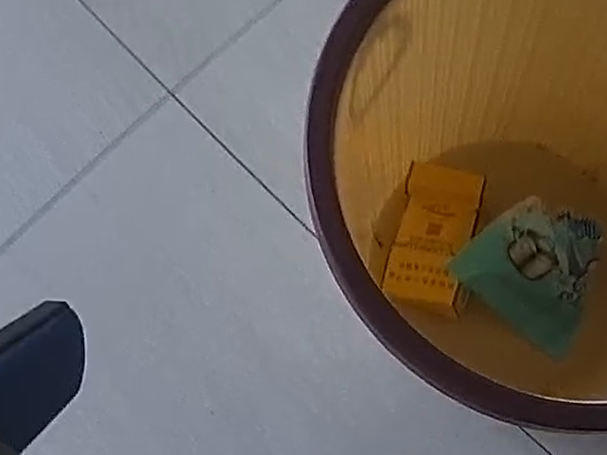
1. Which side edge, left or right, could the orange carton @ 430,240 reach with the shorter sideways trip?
right
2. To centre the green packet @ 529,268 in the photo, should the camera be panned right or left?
right
